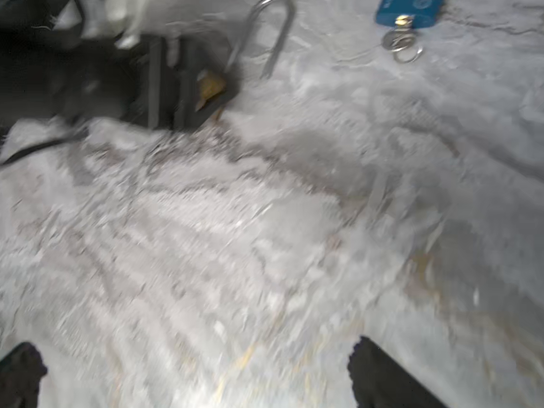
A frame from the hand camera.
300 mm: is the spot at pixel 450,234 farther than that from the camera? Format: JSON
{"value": false}

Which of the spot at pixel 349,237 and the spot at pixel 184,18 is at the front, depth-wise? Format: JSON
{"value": "spot at pixel 349,237"}

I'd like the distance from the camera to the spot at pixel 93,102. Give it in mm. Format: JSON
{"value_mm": 193}

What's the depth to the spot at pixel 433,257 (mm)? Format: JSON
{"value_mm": 217}

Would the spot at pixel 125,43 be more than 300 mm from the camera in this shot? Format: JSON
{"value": false}

